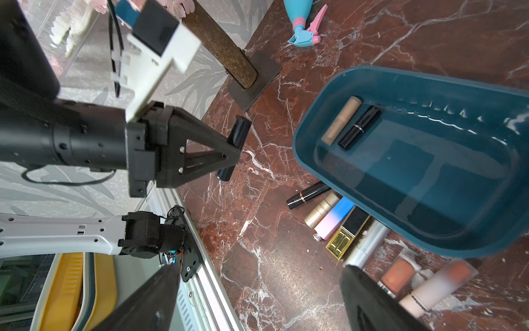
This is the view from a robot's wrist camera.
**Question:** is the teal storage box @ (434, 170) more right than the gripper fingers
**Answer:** Yes.

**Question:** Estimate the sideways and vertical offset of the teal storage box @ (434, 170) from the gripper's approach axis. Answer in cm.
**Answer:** 22.7 cm to the right, 2.4 cm down.

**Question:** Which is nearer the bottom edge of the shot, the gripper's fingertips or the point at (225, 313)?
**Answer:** The point at (225, 313).

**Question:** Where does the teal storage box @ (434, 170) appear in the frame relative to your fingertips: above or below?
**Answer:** Above.

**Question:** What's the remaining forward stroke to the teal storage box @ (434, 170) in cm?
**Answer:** 15.2 cm.

